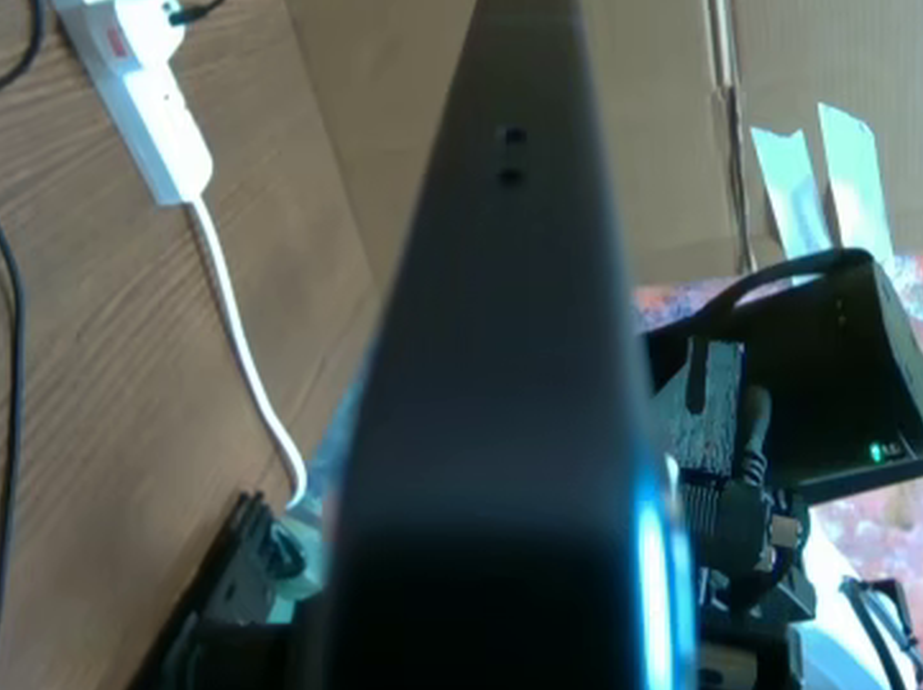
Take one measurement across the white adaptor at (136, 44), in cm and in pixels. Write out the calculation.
True size ~ 6.7 cm
Endpoints: (87, 71), (175, 24)
Size in the image = sqrt((175 - 87)**2 + (71 - 24)**2) = 100 px
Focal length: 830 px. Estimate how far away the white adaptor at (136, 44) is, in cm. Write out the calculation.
Distance from the camera = focal length * true size / size in the image = 830 * 6.7 / 100 = 55.6 cm
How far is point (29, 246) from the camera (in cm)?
48.8
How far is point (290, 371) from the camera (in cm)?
77.7
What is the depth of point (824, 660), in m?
0.36
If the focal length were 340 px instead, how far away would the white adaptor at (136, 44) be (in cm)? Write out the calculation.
Distance from the camera = focal length * true size / size in the image = 340 * 6.7 / 100 = 22.8 cm
